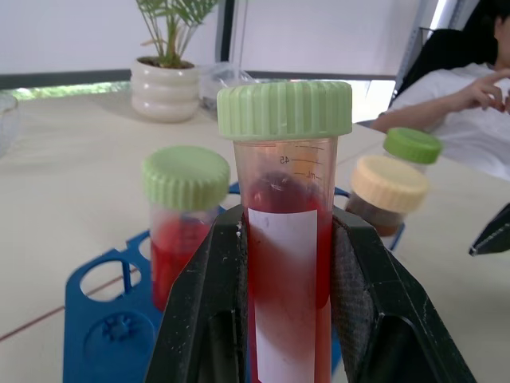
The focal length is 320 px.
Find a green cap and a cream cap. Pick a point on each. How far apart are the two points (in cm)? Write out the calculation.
Green cap: pixel (304, 109), depth ~ 6.8 cm
Cream cap: pixel (383, 181), depth ~ 14.6 cm
Difference in the image plane ~ 5.1 cm
Depth difference = 14.6 - 6.8 = 7.8 cm
Total distance = sqrt(difference in the image plane**2 + depth difference**2) = sqrt(5.1**2 + 7.8**2) = 9.3 cm
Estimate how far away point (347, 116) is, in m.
0.073
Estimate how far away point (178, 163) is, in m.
0.125
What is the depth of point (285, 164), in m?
0.074
